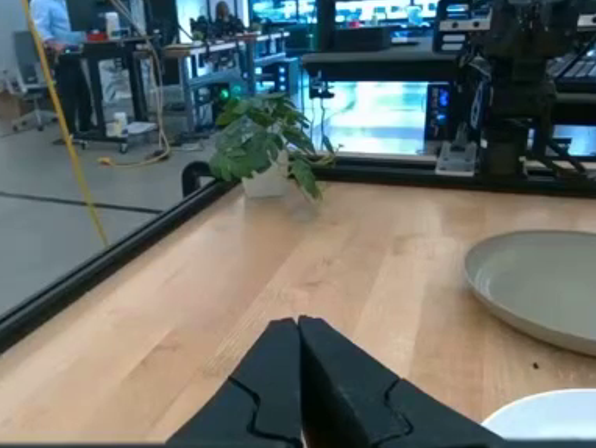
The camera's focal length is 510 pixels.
For the jaws to reach the white plate @ [568, 414], they need to travel 17.6 centimetres right, 13.6 centimetres down and 14.1 centimetres forward.
